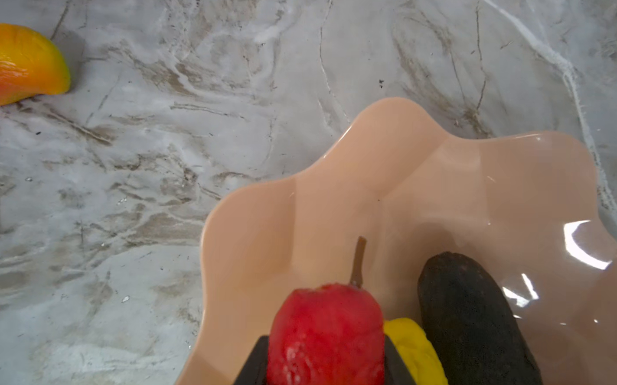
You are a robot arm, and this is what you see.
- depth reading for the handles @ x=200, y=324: Not in frame.
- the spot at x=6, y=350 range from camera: 18.2 cm.
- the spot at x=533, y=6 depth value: 24.3 cm.
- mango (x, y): x=326, y=322
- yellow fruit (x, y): x=418, y=359
